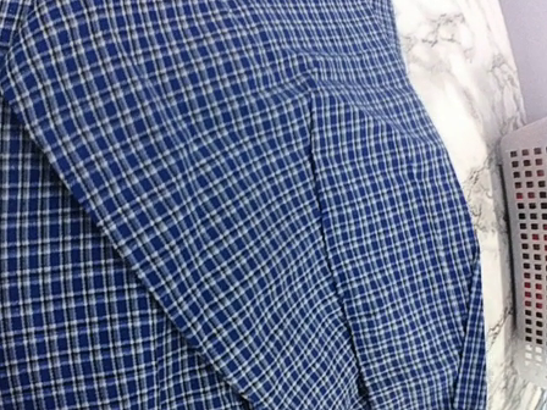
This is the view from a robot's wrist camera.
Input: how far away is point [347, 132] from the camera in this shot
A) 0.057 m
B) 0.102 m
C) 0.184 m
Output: C
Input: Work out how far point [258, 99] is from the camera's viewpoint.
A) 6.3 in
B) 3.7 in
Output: A
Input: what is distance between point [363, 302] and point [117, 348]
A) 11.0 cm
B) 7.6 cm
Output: A
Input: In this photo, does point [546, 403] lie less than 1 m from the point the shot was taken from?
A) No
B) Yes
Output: B
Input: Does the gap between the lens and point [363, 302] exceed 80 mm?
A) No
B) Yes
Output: B
